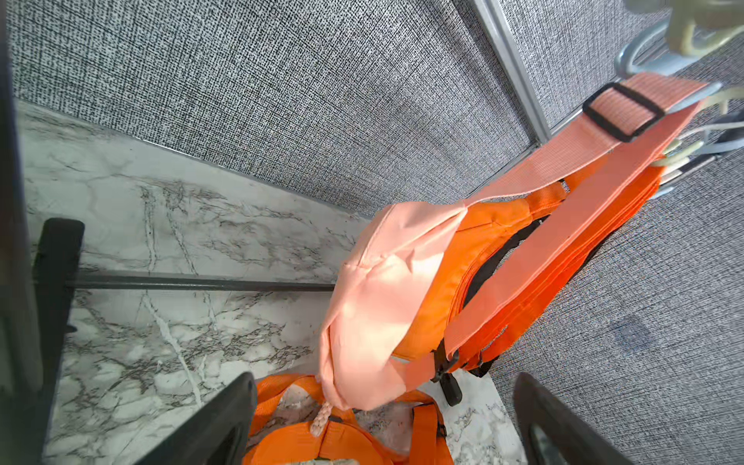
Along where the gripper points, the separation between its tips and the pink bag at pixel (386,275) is 5.3 in.
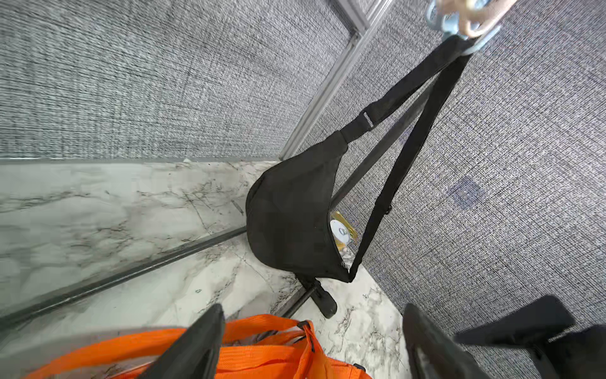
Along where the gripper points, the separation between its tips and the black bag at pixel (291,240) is 7.7 in.
